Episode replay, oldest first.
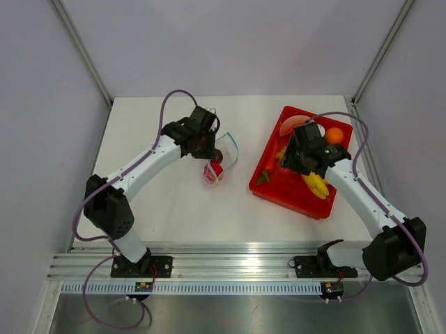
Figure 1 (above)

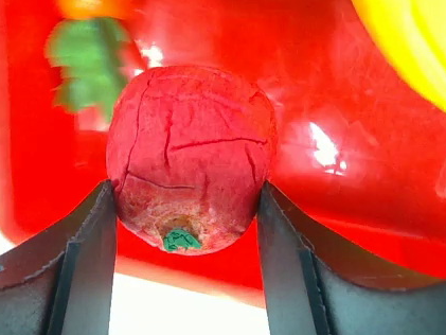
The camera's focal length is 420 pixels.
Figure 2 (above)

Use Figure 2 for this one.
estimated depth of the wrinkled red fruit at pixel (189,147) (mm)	122
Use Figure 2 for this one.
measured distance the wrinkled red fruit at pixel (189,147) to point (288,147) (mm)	143
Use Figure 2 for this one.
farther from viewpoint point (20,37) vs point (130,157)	point (20,37)
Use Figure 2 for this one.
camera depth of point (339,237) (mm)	97
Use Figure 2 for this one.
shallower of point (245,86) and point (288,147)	point (245,86)
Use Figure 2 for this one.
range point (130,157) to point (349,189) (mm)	175
